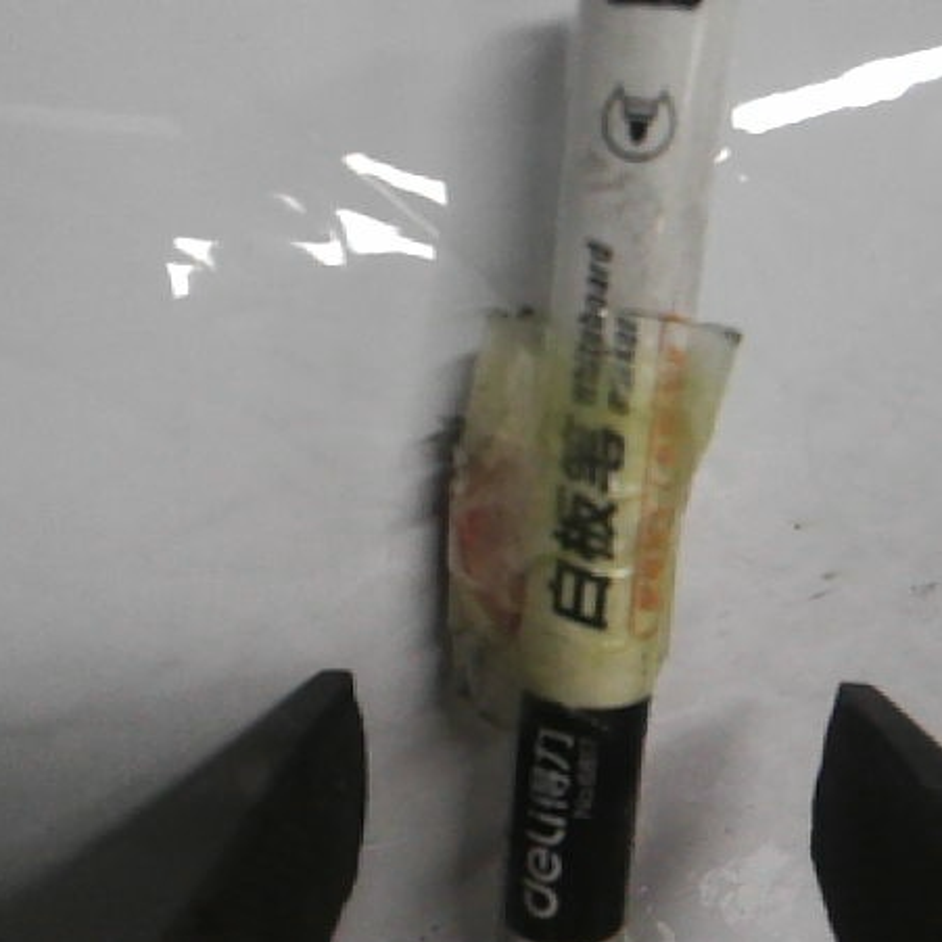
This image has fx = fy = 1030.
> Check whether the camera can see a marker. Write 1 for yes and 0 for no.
1
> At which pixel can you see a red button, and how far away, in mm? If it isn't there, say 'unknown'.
unknown
